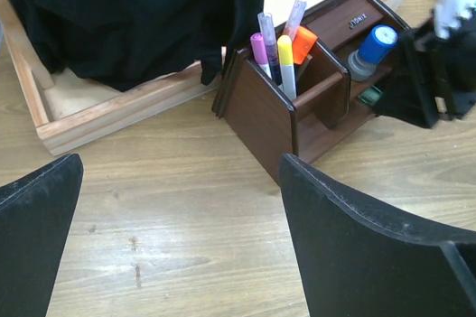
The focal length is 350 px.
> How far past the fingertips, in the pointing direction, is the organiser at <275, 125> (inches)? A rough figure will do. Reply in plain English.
The axial distance from the jaws to the organiser at <275, 125> is 6 inches.
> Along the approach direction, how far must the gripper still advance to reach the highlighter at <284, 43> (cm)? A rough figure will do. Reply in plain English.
Along the gripper's pointing direction, the highlighter at <284, 43> lies ahead of the fingertips by 18 centimetres.
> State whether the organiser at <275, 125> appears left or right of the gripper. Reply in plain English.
In this image, the organiser at <275, 125> sits on the gripper's right.
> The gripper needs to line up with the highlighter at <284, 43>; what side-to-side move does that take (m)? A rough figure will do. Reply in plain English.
To be in line with the highlighter at <284, 43>, the fingertips should slide 0.09 metres right.
